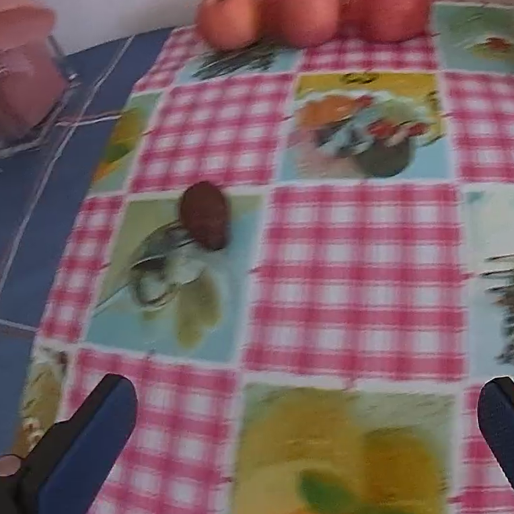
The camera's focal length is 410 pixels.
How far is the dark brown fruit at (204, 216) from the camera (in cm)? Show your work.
True size ~ 4.2 cm
Edge pixels: (204, 180), (204, 248)
Apparent size = 248 - 180 = 68 px
Depth = focal length * true size / apparent size = 410 * 4.2 / 68 = 25.3 cm
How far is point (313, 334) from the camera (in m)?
0.220
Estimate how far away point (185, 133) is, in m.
0.309
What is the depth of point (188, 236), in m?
0.266
